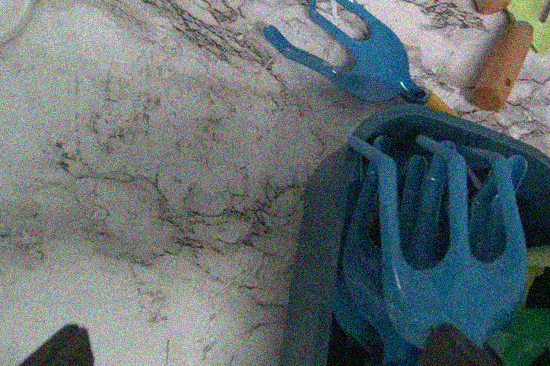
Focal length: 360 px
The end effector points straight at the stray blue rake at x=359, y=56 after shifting 7.3 centimeters right and 2.6 centimeters up.
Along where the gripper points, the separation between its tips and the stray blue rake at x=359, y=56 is 17.6 centimeters.
